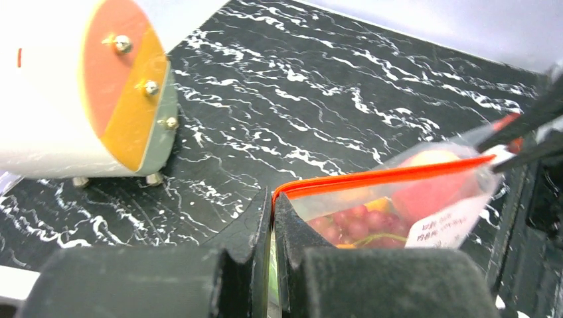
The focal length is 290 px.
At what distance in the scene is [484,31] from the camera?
58.3 cm

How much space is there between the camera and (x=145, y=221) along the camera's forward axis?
441mm

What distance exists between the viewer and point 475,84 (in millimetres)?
553

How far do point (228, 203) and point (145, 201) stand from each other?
135 millimetres

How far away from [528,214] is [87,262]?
21.81 inches

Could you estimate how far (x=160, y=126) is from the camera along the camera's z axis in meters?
0.443

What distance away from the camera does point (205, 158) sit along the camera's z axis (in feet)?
1.626

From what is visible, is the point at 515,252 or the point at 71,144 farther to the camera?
the point at 515,252

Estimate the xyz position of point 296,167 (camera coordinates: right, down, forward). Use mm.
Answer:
(33, 10, 478)

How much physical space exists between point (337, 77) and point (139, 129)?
387mm

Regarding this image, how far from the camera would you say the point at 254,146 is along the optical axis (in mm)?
504

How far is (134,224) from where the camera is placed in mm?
440

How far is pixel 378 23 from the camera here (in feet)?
2.171

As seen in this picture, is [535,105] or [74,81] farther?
[74,81]

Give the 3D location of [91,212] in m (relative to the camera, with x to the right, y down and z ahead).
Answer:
(-0.295, 0.081, 0.453)

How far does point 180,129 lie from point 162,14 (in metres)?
0.278

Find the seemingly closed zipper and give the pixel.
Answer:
(384, 177)

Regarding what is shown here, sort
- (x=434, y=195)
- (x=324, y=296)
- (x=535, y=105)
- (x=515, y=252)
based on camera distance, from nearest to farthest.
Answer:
(x=324, y=296), (x=535, y=105), (x=434, y=195), (x=515, y=252)
